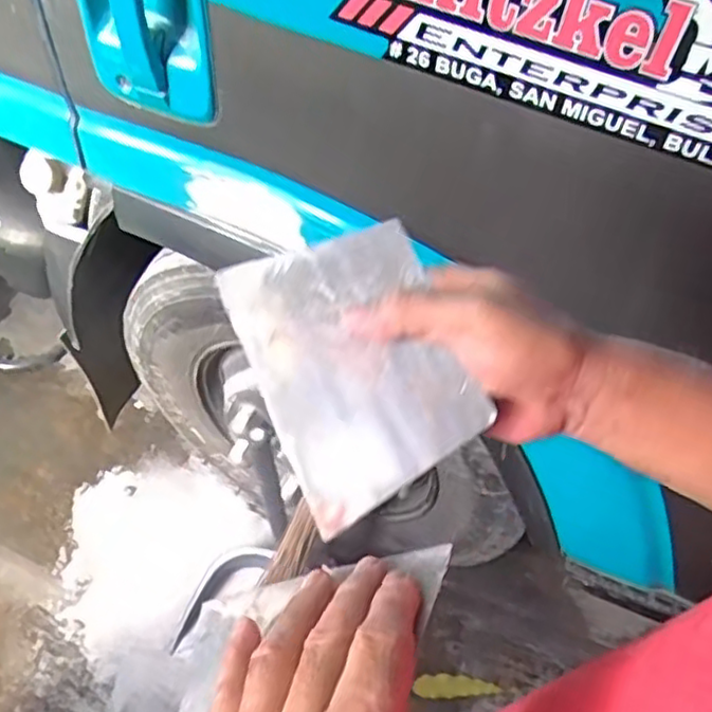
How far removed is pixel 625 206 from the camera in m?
0.565

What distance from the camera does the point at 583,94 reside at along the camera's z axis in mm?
515

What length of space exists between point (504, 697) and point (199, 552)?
0.671 metres

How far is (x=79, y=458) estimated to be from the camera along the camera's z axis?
5.719 feet

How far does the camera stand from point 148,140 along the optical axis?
801mm

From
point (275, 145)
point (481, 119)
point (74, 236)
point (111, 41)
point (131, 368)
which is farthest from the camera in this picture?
point (131, 368)

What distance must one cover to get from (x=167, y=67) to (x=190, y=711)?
594 mm

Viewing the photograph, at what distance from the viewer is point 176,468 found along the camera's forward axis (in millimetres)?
1729

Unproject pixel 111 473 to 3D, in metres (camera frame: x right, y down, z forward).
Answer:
(-0.587, 0.282, 1.727)

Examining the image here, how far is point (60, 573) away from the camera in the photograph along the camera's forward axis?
1.545 meters

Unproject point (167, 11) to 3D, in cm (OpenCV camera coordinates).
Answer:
(-17.9, -32.8, 68.5)

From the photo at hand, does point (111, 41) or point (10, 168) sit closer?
point (111, 41)

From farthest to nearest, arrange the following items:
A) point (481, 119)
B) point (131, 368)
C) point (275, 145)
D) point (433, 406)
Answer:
point (131, 368) → point (275, 145) → point (481, 119) → point (433, 406)

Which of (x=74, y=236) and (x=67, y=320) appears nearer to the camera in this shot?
(x=74, y=236)

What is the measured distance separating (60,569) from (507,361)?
1.488 m

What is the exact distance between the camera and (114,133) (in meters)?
0.813

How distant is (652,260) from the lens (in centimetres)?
60.3

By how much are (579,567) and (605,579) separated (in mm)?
40

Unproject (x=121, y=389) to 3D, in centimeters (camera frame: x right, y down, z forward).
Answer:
(-49.0, 7.1, 150.0)

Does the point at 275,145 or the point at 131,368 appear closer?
the point at 275,145

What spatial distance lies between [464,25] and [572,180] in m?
0.145

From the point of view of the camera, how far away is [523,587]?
1495 millimetres

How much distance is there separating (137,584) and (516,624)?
0.792 meters
